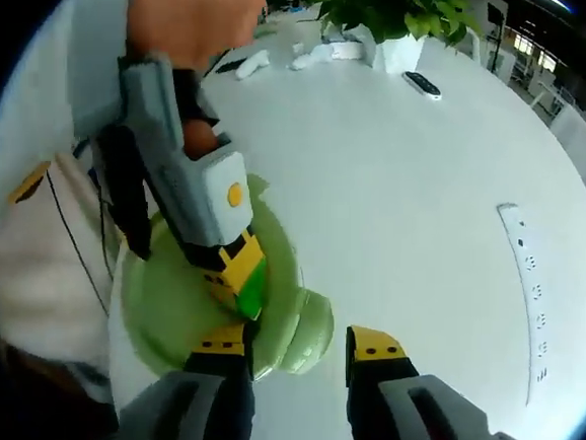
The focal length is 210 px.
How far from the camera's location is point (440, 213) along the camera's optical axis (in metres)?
0.210

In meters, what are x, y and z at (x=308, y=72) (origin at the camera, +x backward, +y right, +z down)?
(-0.441, 0.032, -0.366)

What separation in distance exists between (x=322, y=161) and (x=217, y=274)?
0.747ft

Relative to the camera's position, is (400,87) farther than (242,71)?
No

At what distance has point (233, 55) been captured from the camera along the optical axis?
676 millimetres

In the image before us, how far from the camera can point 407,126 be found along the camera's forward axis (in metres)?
0.293

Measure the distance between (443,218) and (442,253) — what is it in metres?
0.046

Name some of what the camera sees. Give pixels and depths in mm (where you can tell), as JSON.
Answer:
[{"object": "container", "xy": [171, 299], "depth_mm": 135}, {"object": "potted plant", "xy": [389, 5]}, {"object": "white table", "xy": [399, 198], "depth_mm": 230}, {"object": "white perforated strip", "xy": [526, 269]}, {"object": "remote", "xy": [423, 84], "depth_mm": 349}]

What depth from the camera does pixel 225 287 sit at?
0.280 feet

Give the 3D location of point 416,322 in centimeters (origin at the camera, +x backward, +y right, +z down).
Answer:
(-16.0, 11.4, 9.6)

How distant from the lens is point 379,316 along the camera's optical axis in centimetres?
17.1

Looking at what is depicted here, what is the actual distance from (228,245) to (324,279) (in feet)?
0.455

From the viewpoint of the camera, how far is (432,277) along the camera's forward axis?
178 mm

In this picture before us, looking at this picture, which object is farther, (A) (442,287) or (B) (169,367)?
(A) (442,287)

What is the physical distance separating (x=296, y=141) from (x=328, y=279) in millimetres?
205

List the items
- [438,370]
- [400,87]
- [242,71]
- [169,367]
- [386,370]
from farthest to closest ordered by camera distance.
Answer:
[242,71], [400,87], [438,370], [169,367], [386,370]

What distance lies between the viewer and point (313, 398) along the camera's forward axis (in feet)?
0.463

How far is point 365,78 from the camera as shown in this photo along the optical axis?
39.6 cm
